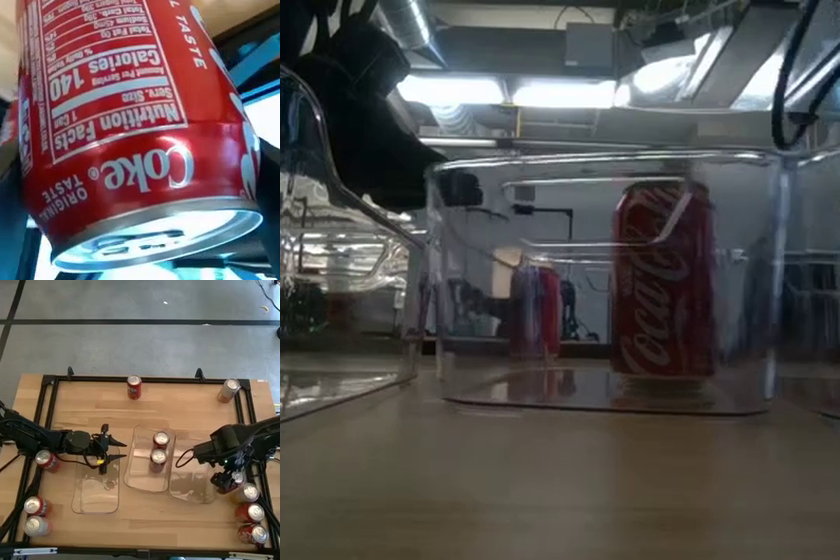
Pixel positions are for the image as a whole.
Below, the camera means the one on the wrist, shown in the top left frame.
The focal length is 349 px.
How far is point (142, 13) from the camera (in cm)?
9.0
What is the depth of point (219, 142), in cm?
7.6
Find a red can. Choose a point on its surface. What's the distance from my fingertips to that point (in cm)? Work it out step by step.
Where the fingertips would meet: at (153, 158), depth ≈ 10.9 cm
Red can: at (126, 87), depth ≈ 7.8 cm
Ahead = object depth - fingertip depth = 7.8 - 10.9 = -3.1 cm
Right of the fingertips ≈ -0.9 cm
Down from the fingertips ≈ -2.1 cm
Distance = √(ahead² + right² + down²) = √((-3.1)² + (-0.9)² + (-2.1)²) = 3.9 cm
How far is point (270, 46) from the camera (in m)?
0.26
